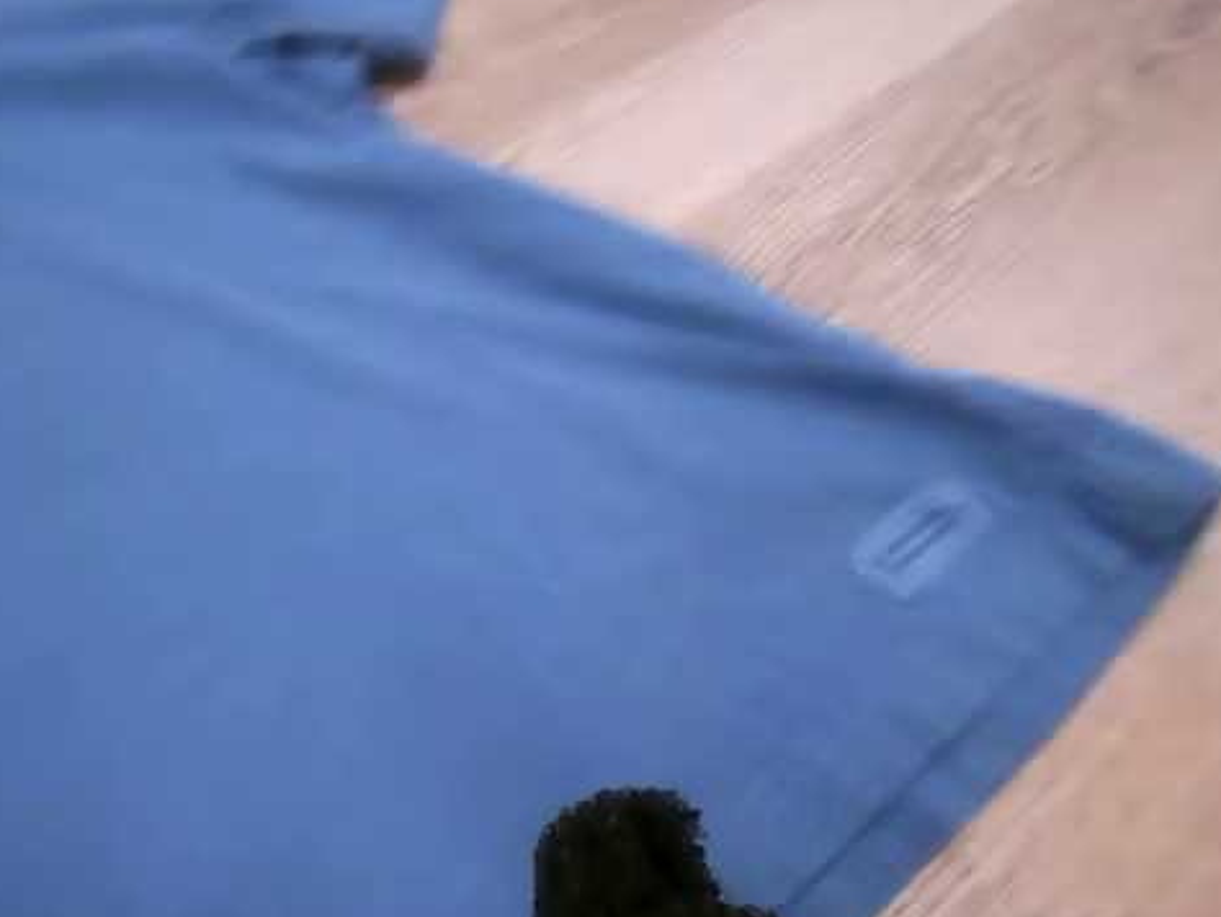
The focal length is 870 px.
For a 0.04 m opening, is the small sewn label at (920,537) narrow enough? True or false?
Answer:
true
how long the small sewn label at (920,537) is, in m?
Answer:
about 0.036 m
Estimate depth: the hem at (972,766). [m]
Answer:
about 0.199 m
